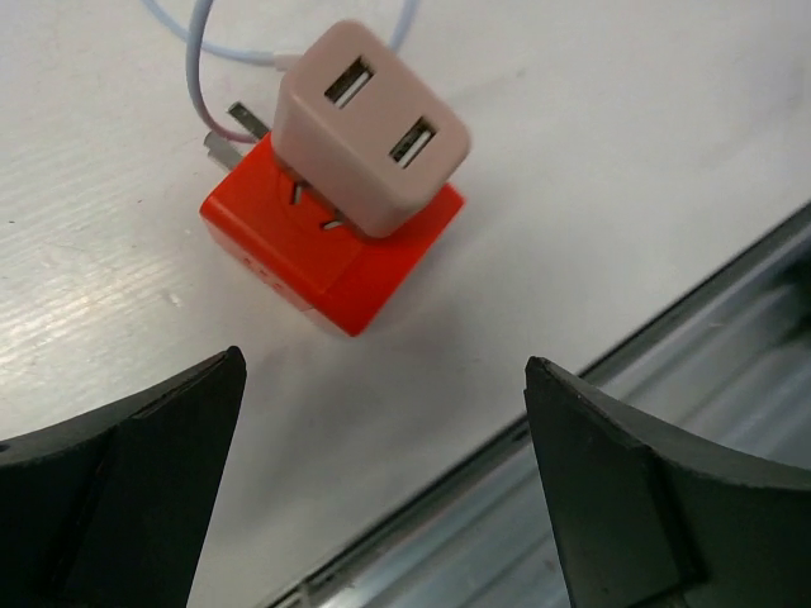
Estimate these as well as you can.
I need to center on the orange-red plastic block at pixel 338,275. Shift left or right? left
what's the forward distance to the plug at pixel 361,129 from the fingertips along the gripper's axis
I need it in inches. 0.6 in
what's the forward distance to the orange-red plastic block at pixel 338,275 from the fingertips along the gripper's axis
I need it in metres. 0.019 m
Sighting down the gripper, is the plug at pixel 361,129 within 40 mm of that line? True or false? false
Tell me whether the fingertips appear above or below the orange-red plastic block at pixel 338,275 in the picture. below
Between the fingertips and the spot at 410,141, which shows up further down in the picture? the fingertips
